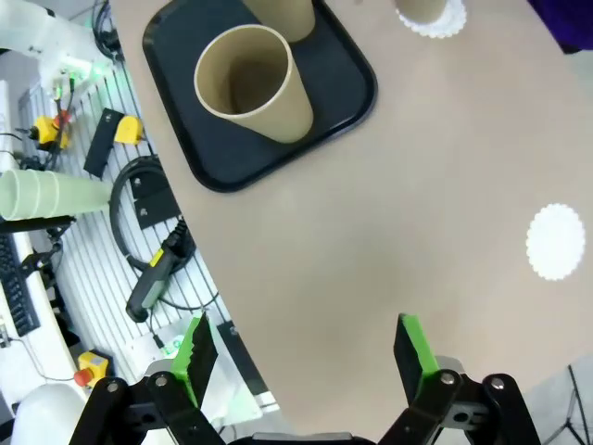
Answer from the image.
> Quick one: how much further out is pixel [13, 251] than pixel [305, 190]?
9.4 inches
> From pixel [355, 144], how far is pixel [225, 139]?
6.5 inches
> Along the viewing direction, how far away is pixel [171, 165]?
17.4 inches
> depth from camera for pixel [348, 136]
15.4 inches
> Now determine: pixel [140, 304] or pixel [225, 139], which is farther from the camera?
pixel [140, 304]
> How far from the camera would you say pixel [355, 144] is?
15.4 inches
